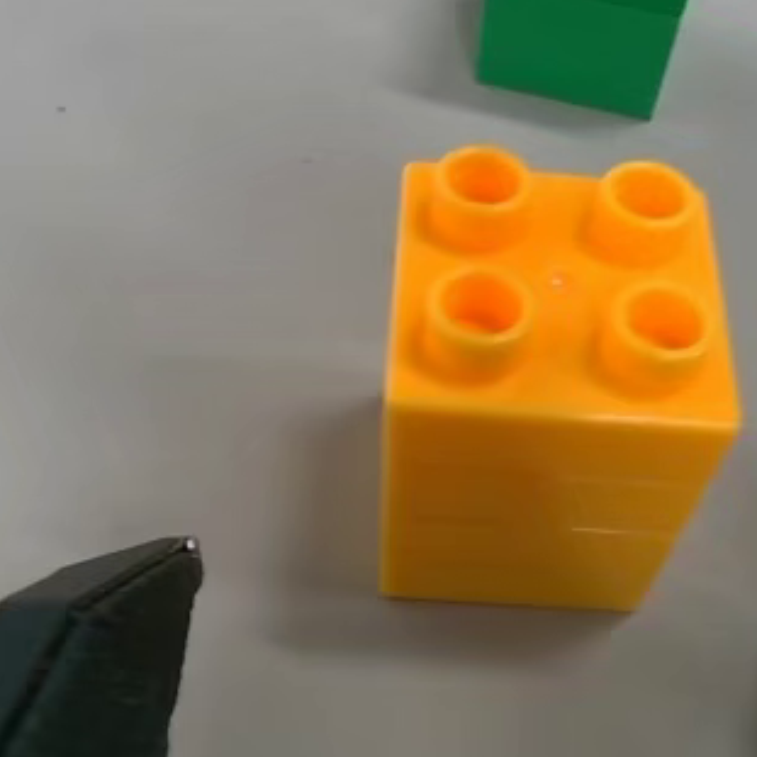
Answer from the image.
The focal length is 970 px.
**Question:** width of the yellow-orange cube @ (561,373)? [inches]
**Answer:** In reality, the yellow-orange cube @ (561,373) is 1.2 in wide.

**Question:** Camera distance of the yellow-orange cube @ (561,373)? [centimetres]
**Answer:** The yellow-orange cube @ (561,373) is at a depth of 8.7 cm.

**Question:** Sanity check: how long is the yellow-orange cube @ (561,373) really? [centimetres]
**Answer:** Lengthwise, the yellow-orange cube @ (561,373) comes in at around 4.7 cm.

